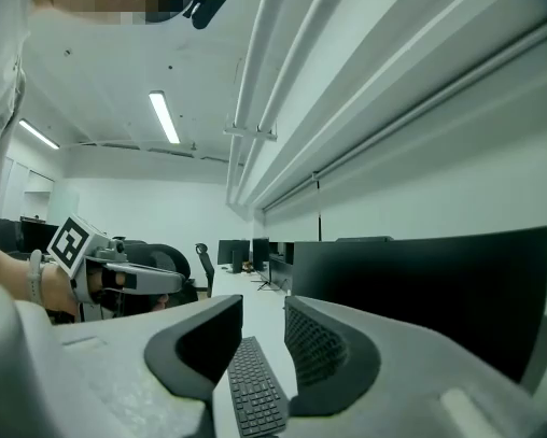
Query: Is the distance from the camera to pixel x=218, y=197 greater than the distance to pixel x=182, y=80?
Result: yes
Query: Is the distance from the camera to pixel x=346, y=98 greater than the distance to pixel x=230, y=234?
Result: no
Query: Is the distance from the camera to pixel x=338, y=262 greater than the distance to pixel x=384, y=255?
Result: yes
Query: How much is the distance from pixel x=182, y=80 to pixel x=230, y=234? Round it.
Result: roughly 10 ft
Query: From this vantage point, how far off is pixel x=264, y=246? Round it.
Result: roughly 5 ft
